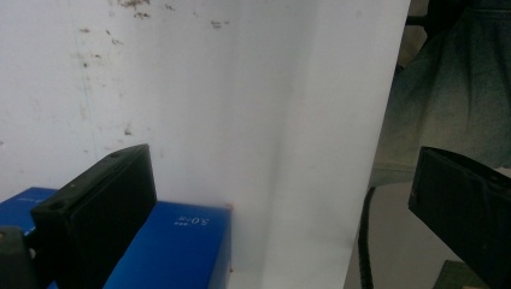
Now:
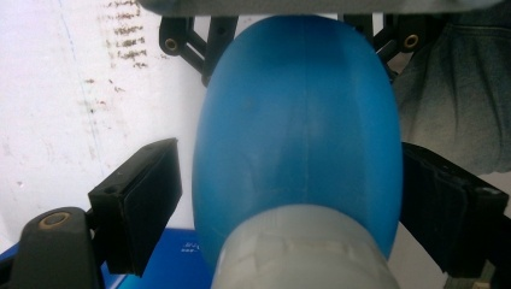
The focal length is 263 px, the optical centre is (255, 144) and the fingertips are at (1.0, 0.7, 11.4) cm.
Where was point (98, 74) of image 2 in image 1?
[94, 22]
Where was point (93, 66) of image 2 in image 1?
[89, 14]
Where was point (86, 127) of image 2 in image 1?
[78, 83]
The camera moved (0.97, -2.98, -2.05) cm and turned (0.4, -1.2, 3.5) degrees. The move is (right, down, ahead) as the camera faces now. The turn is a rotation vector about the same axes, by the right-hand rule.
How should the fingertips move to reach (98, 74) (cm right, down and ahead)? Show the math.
Same point in image 1: (94, 22)
Lens distortion: small
Without the rotation = (94, 22) rotated by (-0.4, 1.2, -3.5) degrees = (95, 35)
Disparity in y = 35 − 74 = -39 px
Pixels from centre = 35 − 144 = -109 px
Depth = (focal length × move down − pixels from centre × move ahead) / disparity = (263 × (-2.98) − (-109) × (-2.05)) / (-39) = (-783.74 − 223.45) / (-39) = -1007.19 / (-39) = 25.8 cm
Right of the camera ≈ -15.6 cm
Down from the camera ≈ -7.1 cm
Offset = (right, down, depth) − fingertips = (-15.6, -7.1, 25.8) − (1.0, 0.7, 11.4) = (-16.6, -7.8, 14.4) cm
Would closing now pinch that exact spot? no
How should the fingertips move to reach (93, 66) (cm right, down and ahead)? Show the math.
Same point in image 1: (89, 14)
Lens distortion: small
Without the rotation = (89, 14) rotated by (-0.4, 1.2, -3.5) degrees = (90, 28)
Disparity in y = 28 − 66 = -38 px
Pixels from centre = 28 − 144 = -116 px
Depth = (focal length × move down − pixels from centre × move ahead) / disparity = (263 × (-2.98) − (-116) × (-2.05)) / (-38) = (-783.74 − 237.8) / (-38) = -1021.54 / (-38) = 26.9 cm
Right of the camera ≈ -16.9 cm
Down from the camera ≈ -8.1 cm
Offset = (right, down, depth) − fingertips = (-16.9, -8.1, 26.9) − (1.0, 0.7, 11.4) = (-17.9, -8.8, 15.5) cm
Would closing now pinch that exact spot? no
